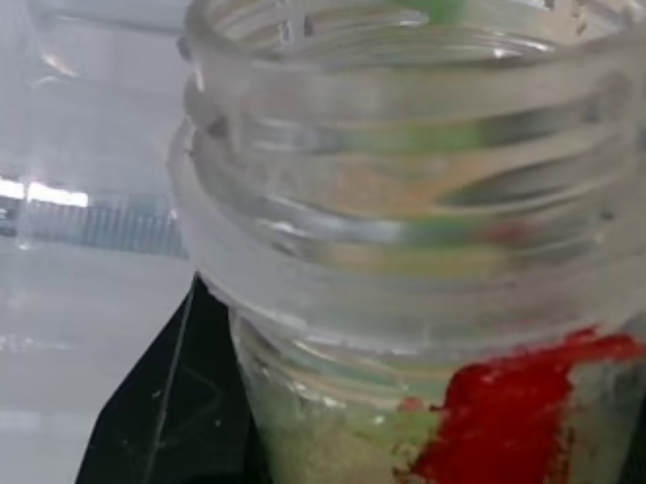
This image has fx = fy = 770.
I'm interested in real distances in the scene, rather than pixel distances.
est. distance the spot at pixel (248,328) to the spot at pixel (16,322) - 13.0 inches
proximity winner the spot at pixel (16,322) vs the spot at pixel (252,375) - the spot at pixel (252,375)
the spot at pixel (110,301) distance from viewpoint - 14.3 inches
the spot at pixel (28,176) distance to camera - 14.1 inches
the spot at pixel (248,328) observed depth - 2.5 inches
measured depth of the spot at pixel (6,127) - 14.2 inches
the spot at pixel (125,461) camera distance - 2.4 inches
